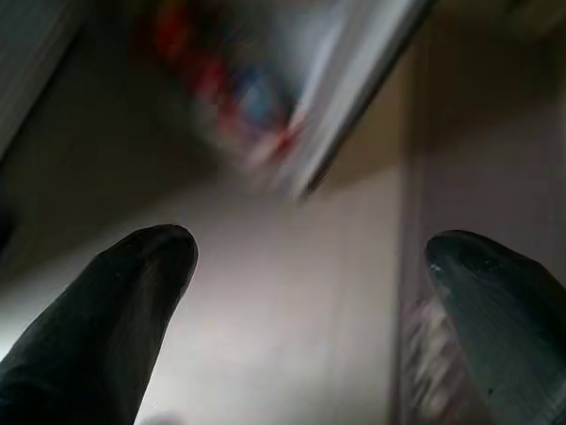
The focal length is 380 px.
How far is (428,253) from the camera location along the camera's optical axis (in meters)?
0.104

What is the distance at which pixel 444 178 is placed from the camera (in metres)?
0.880

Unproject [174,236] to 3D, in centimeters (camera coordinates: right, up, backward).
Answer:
(-2.6, -0.6, -9.2)

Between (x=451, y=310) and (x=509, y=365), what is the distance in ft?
0.071

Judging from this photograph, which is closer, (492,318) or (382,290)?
(492,318)

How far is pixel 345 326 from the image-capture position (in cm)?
72.9

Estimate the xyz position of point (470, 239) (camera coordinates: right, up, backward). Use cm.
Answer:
(4.5, -0.7, -9.2)

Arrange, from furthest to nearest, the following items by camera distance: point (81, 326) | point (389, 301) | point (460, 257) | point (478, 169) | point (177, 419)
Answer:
point (478, 169) → point (389, 301) → point (177, 419) → point (460, 257) → point (81, 326)

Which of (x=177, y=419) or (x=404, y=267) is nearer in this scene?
(x=177, y=419)

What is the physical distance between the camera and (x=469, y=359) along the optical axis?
0.081 metres

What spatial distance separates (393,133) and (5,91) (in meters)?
0.770

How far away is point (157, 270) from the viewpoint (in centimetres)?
7.8

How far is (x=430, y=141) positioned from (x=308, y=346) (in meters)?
0.556

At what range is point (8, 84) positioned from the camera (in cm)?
63.5

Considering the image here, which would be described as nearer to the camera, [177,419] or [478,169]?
[177,419]

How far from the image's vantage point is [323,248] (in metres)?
0.775

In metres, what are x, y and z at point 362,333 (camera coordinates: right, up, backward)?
(0.152, -0.231, -0.731)

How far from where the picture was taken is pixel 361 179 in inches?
32.51

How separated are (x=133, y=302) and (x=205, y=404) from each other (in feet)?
1.985

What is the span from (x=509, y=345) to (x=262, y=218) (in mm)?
718

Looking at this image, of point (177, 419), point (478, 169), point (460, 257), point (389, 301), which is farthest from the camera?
point (478, 169)

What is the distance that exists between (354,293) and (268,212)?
0.237 m

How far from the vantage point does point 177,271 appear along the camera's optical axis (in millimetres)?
91
